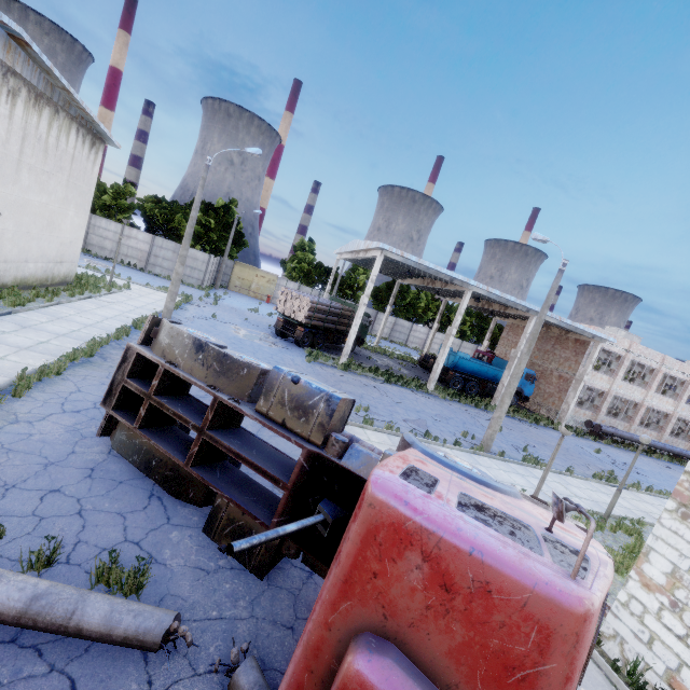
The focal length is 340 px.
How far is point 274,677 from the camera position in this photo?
418 cm

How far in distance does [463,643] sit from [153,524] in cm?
528

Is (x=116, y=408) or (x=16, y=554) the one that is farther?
(x=116, y=408)

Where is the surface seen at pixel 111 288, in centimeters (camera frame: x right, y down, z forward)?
(-1417, -344, 2094)

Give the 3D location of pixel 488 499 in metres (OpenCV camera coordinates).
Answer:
(1.50, 1.61, 3.59)

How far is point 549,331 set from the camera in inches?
1291

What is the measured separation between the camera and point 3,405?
24.1ft

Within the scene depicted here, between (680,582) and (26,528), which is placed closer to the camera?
(26,528)

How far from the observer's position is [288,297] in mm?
23953

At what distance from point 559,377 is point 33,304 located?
36.7m

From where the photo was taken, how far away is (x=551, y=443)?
22.0 metres

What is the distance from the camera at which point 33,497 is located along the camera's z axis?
215 inches

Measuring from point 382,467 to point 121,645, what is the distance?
12.0ft

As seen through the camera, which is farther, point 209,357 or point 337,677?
point 209,357

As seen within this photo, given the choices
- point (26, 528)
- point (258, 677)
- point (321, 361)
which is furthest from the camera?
point (321, 361)

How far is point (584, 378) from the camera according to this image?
28.3 m

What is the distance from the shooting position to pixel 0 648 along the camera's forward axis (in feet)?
11.8

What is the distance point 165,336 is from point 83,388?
4.10m

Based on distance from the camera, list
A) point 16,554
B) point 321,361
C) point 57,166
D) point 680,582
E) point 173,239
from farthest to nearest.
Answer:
point 173,239
point 321,361
point 57,166
point 680,582
point 16,554

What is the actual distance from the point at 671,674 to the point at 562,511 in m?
5.98

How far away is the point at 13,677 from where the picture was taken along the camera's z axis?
3416 millimetres

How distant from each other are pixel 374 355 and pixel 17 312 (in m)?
25.3

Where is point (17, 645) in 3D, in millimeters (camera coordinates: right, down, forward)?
(-3475, 3189, 3664)
